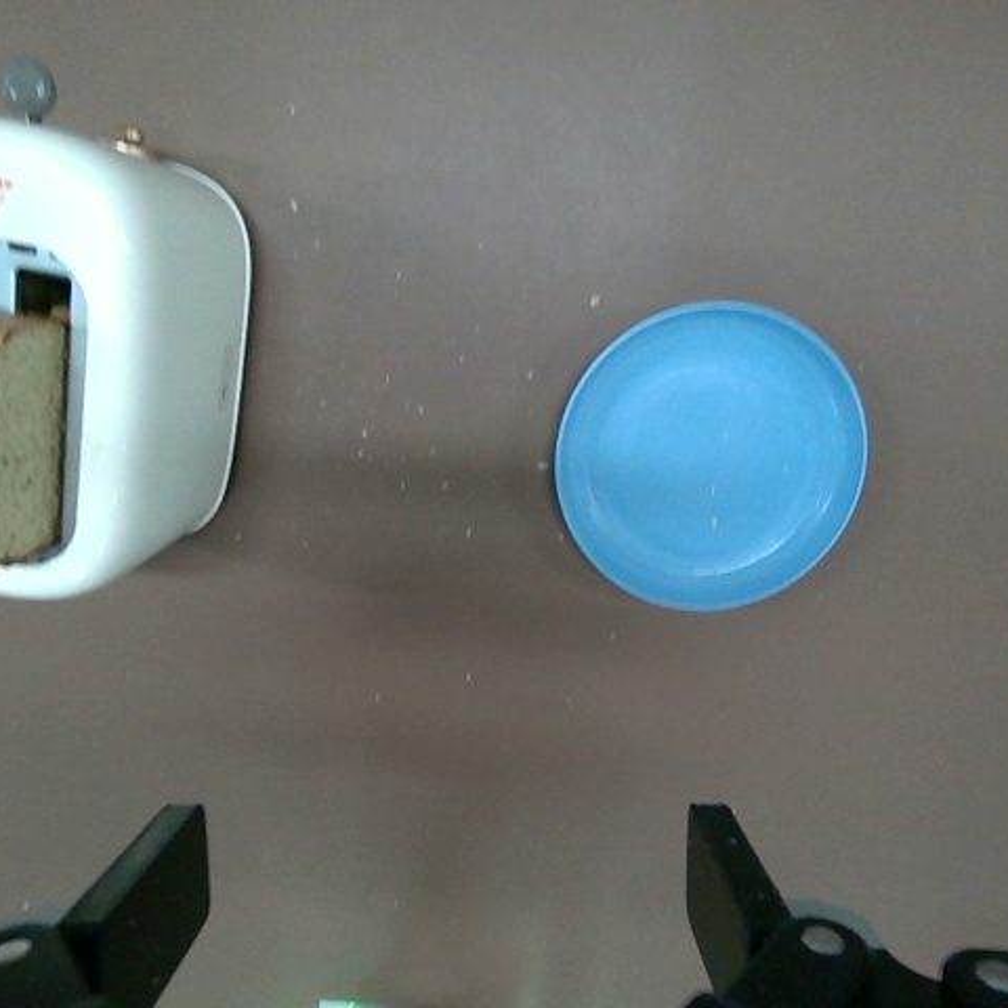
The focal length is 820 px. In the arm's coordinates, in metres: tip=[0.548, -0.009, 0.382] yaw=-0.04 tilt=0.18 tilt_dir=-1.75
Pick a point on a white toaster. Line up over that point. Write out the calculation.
White toaster: at (106, 229)
Going straight down, the gripper lands at: (501, 451)
Error right in the image ≈ -0.168 m
Error up in the image ≈ 0.132 m
Image right, in the arm's axes = (cos(yaw), sin(yaw)) = (cos(-0.04), sin(-0.04)) = (0.999, -0.040)
Image up, in the arm's axes = (-sin(yaw), cos(yaw)) = (0.040, 0.999)
Move = error right * image right + error up * image up = -0.168 * (0.999, -0.040) + 0.132 * (0.040, 0.999) = (-0.163, 0.139) m
New position = tip + move = (0.548, -0.009) + (-0.163, 0.139) = (0.385, 0.130) m
Length of the move = sqrt((-0.163)^2 + 0.139^2) = 0.214 m
Already lined up (within 0.02 m)? 0.214 >= 0.02, so no
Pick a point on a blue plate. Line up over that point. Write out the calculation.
Blue plate: at (712, 446)
Going straight down, the gripper lands at: (501, 451)
Error right in the image ≈ 0.138 m
Error up in the image ≈ 0.003 m
Image right, in the arm's axes = (cos(yaw), sin(yaw)) = (cos(-0.04), sin(-0.04)) = (0.999, -0.040)
Image up, in the arm's axes = (-sin(yaw), cos(yaw)) = (0.040, 0.999)
Move = error right * image right + error up * image up = 0.138 * (0.999, -0.040) + 0.003 * (0.040, 0.999) = (0.138, -0.003) m
New position = tip + move = (0.548, -0.009) + (0.138, -0.003) = (0.686, -0.012) m
Length of the move = sqrt(0.138^2 + (-0.003)^2) = 0.138 m
Already lined up (within 0.02 m)? 0.138 >= 0.02, so no
